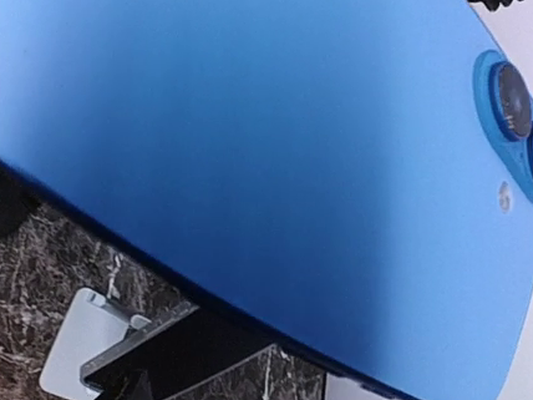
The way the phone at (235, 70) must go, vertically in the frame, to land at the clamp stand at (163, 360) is down.
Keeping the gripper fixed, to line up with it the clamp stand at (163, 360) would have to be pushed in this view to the right.
